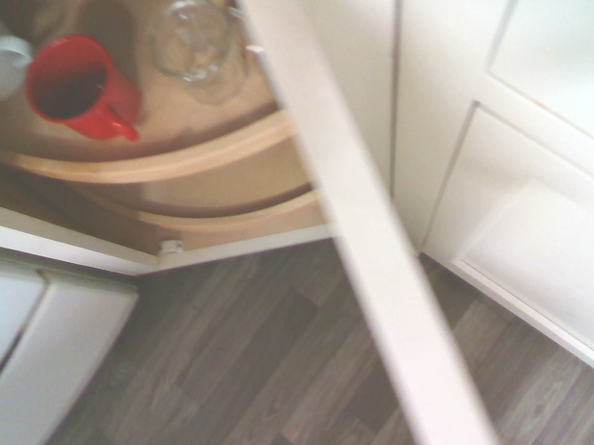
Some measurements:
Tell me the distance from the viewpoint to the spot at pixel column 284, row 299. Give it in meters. 1.012 meters
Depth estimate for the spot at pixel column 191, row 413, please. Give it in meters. 1.005 meters
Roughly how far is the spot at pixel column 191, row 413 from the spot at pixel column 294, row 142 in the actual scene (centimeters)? 49.5 centimeters
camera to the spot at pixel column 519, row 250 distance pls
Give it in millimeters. 581 millimeters
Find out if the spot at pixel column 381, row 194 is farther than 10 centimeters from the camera Yes
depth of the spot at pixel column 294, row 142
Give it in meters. 0.909 meters
